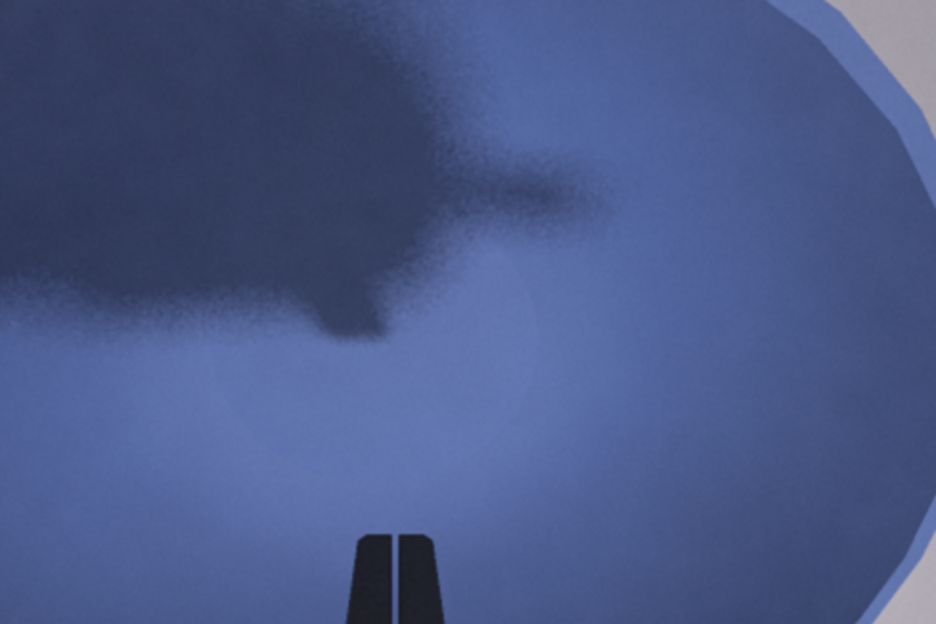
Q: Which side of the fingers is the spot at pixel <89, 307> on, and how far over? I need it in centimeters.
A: Maybe 6.3 cm to the left.
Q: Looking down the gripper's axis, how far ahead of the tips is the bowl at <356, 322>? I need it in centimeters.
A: 5.5 cm ahead.
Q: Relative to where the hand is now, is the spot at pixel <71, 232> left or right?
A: Hmm, left.
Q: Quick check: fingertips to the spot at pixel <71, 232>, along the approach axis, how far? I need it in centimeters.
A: Estimated 3.7 cm.
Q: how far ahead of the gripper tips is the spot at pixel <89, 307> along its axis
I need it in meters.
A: 0.042 m from the fingertips.
